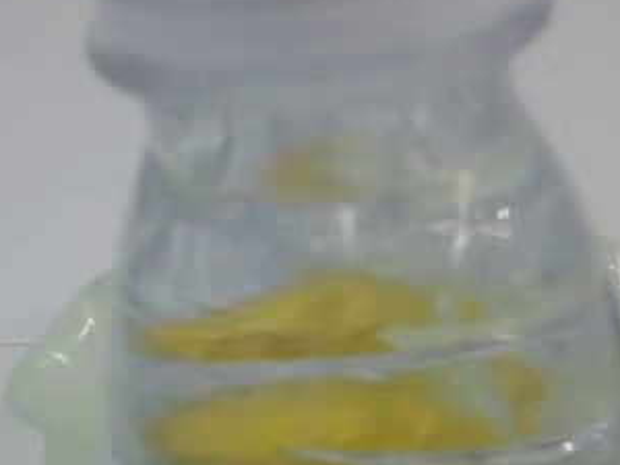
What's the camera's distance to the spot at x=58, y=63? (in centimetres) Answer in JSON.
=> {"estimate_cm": 66.7}
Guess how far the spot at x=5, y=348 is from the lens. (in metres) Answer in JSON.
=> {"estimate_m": 0.393}
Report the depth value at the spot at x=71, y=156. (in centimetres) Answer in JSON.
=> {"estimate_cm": 54.6}
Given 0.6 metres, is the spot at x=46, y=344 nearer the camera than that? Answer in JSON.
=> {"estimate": true}
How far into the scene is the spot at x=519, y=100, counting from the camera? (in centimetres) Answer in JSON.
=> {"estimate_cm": 60.1}
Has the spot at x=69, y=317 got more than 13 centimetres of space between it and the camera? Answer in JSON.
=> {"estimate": true}
